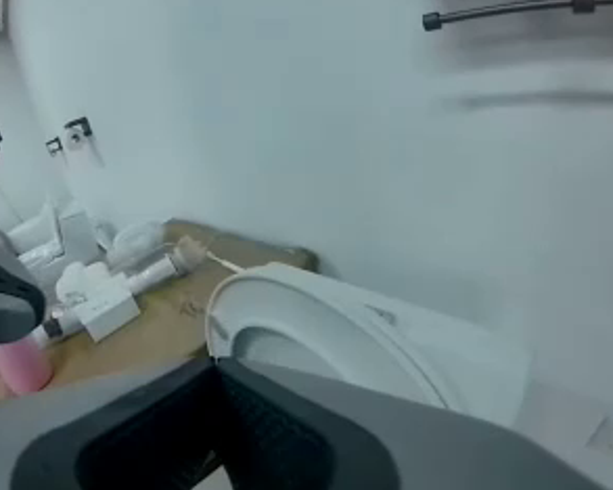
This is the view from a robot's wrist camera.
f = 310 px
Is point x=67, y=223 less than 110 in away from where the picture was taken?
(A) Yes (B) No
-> (A)
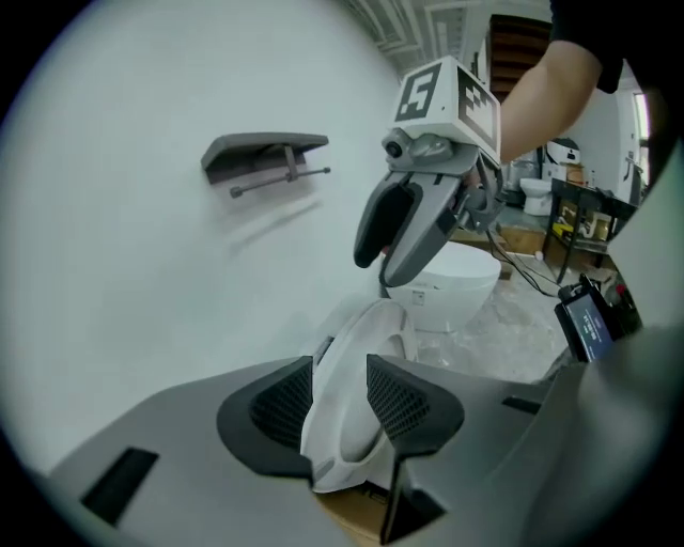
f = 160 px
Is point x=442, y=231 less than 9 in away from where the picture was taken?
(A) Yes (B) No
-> (A)
